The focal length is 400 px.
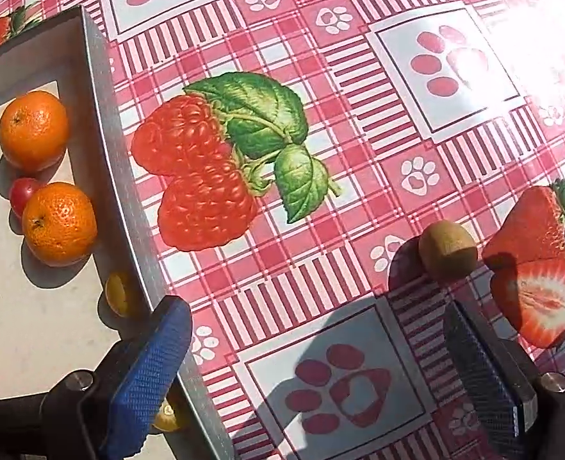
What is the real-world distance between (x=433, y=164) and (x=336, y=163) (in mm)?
49

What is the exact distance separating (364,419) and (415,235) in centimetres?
9.2

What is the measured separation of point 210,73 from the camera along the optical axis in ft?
0.613

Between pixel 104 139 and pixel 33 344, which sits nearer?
pixel 104 139

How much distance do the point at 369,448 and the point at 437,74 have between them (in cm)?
19.4

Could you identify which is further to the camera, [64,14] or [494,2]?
[494,2]

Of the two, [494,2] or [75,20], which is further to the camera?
[494,2]

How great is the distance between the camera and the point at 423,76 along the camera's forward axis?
0.185 meters

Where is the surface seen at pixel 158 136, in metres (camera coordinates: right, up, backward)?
(-0.062, 0.045, -0.185)

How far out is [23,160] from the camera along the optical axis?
0.515ft

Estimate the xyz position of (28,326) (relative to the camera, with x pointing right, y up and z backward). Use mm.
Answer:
(-134, -53, -173)

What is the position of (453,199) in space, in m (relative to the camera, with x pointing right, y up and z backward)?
(0.084, 0.014, -0.181)

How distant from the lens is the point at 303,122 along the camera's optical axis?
185mm

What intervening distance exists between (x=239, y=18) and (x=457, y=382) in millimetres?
220

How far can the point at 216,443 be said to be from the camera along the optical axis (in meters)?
0.146

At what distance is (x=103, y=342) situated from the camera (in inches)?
6.81

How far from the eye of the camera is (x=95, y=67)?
158 millimetres

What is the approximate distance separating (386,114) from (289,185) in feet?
0.198

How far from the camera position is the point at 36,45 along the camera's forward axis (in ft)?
0.543

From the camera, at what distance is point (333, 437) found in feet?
0.562

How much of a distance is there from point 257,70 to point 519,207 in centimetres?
15.3
